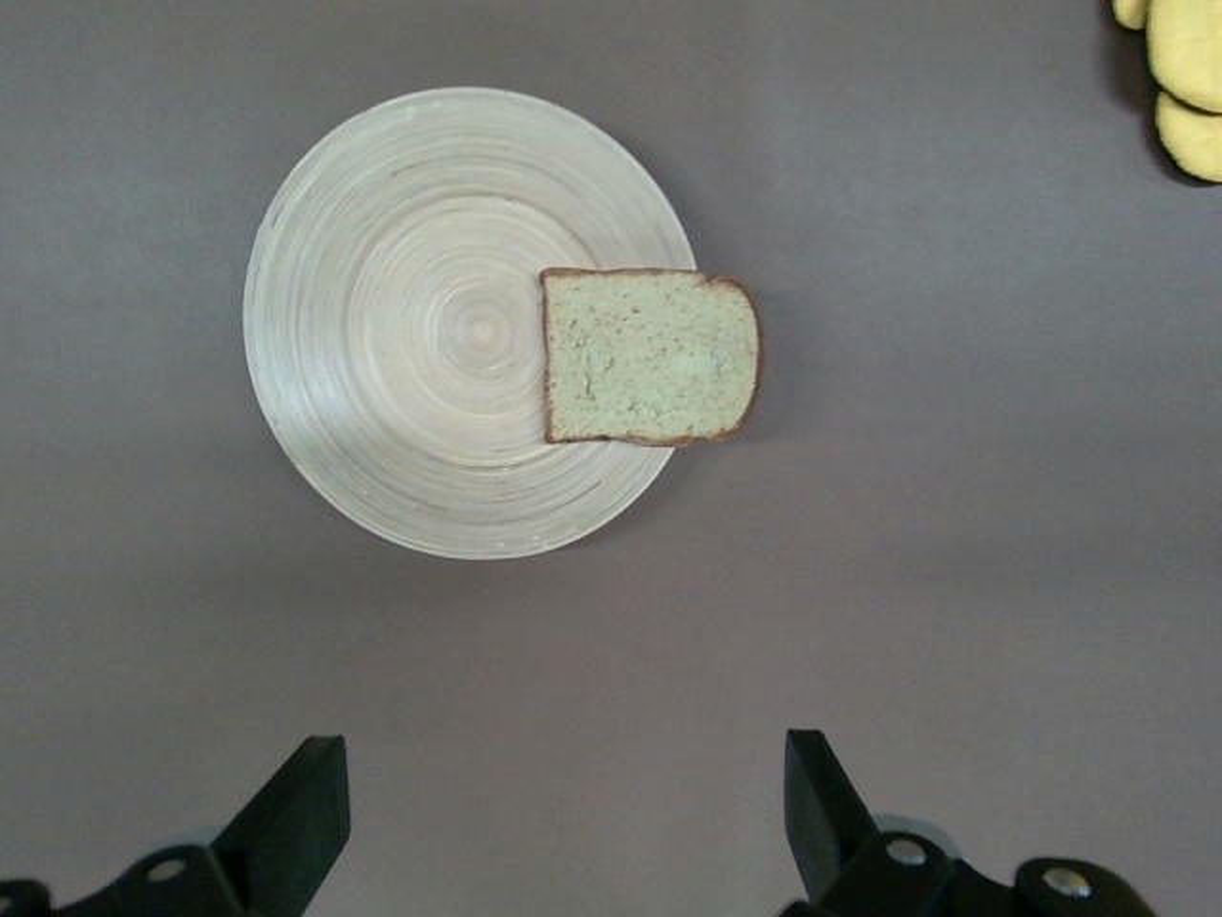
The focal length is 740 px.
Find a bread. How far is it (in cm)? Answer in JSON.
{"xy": [646, 358], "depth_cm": 47.2}
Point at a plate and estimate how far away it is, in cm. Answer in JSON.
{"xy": [401, 325], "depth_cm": 51.0}
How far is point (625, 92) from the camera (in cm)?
48.9
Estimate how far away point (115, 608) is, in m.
0.559
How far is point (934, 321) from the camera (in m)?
0.510
